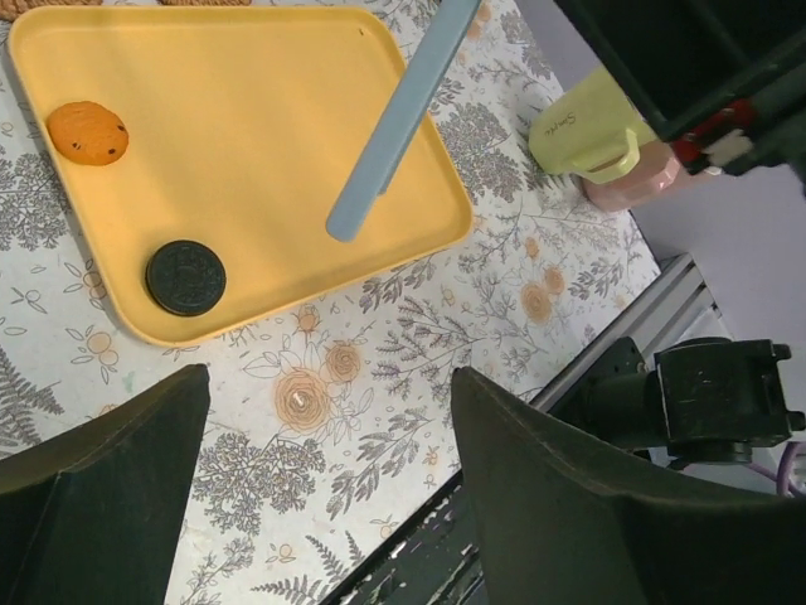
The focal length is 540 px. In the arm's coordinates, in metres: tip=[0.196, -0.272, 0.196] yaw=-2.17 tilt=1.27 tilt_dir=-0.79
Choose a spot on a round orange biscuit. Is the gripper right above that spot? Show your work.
Round orange biscuit: pixel (86, 126)
Spot straight below the gripper: (165, 440)
Gap right in the picture ≈ -0.068 m
Gap up in the picture ≈ 0.176 m
Picture right, in the arm's axes = (cos(yaw), sin(yaw)) = (cos(-2.17), sin(-2.17)) = (-0.564, -0.826)
Picture up, in the arm's axes = (-sin(yaw), cos(yaw)) = (0.826, -0.564)
Move = gap right × picture right + gap up × picture up = -0.068 × (-0.564, -0.826) + 0.176 × (0.826, -0.564) = (0.184, -0.043) m
New position = tip + move = (0.196, -0.272) + (0.184, -0.043) = (0.380, -0.315) m
Distance to move = √(0.184² + (-0.043)²) = 0.189 m
Lined up (within 0.02 m)? 0.189 ≥ 0.02, so no
